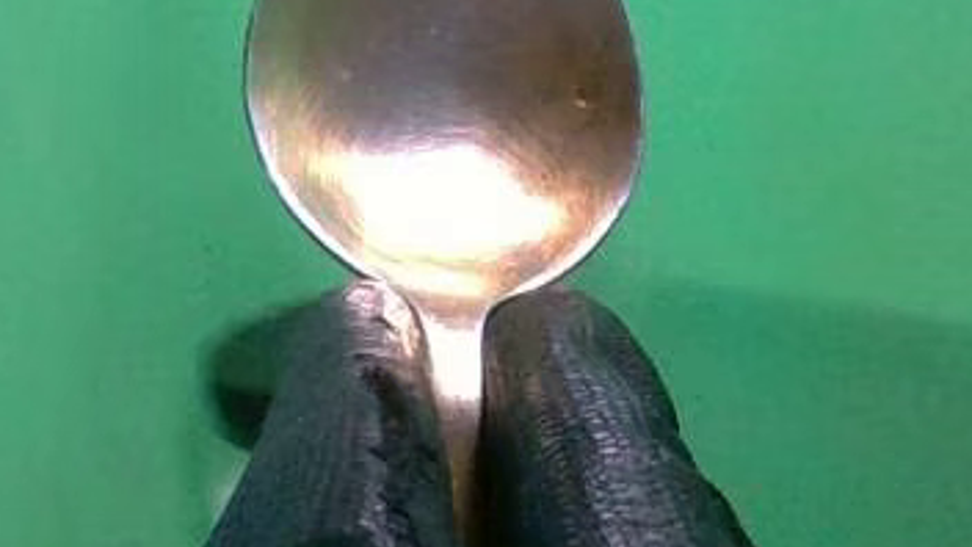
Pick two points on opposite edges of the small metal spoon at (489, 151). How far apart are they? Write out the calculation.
Physical size ≈ 3.7 cm
Edges: (324, 241), (635, 72)
Size in pixels = sqrt((635 - 324)^2 + (241 - 72)^2) = 354 px
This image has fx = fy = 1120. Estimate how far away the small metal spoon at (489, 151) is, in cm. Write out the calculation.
Depth = focal length * physical size / size in pixels = 1120 * 3.7 / 354 = 11.7 cm
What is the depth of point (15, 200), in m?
0.39
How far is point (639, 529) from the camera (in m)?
0.07
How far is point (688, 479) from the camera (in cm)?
7.0
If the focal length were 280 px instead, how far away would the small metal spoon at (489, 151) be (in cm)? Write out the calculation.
Depth = focal length * physical size / size in pixels = 280 * 3.7 / 354 = 2.9 cm
